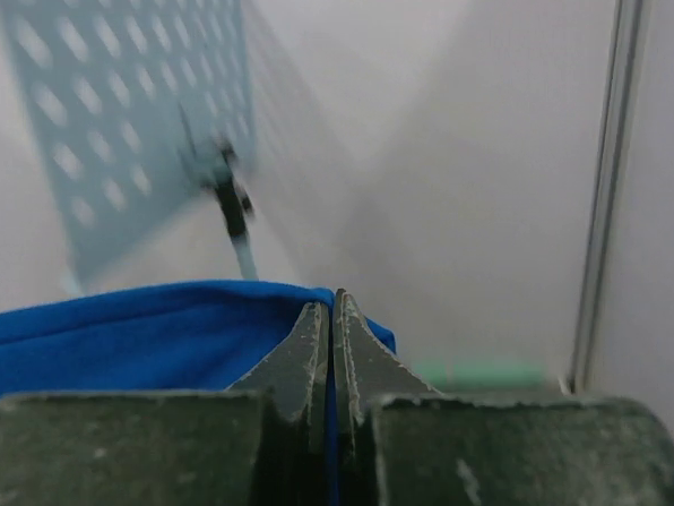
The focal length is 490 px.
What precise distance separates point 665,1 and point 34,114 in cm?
64.1

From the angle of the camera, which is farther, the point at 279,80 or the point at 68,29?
the point at 279,80

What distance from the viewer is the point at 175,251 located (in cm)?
83.8

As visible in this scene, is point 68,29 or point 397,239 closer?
point 68,29

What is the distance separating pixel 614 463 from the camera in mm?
31

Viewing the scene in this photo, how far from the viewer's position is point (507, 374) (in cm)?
88.5

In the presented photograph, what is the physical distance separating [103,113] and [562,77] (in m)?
0.564

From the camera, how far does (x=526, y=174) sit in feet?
2.350

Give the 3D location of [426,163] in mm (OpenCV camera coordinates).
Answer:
(133, -132, 724)

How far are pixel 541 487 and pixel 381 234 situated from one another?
0.761 meters

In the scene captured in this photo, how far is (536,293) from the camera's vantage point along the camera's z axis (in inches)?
31.91

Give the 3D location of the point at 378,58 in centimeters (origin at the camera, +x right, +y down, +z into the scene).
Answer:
(5.6, -26.4, 66.0)

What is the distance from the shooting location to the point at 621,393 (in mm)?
713

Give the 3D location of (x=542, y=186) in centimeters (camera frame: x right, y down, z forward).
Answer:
(30.4, -9.9, 72.1)

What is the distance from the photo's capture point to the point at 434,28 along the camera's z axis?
0.636 meters

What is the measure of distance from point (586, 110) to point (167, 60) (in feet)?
1.773

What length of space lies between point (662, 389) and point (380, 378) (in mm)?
668

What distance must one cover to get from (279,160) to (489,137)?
30.9 centimetres

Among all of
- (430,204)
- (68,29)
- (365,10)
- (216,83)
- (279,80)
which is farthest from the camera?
(430,204)

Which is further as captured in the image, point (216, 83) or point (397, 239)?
point (397, 239)

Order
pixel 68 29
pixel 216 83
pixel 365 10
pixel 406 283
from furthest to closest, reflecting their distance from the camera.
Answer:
pixel 406 283, pixel 365 10, pixel 216 83, pixel 68 29

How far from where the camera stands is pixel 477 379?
88.5cm

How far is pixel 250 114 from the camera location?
0.692m
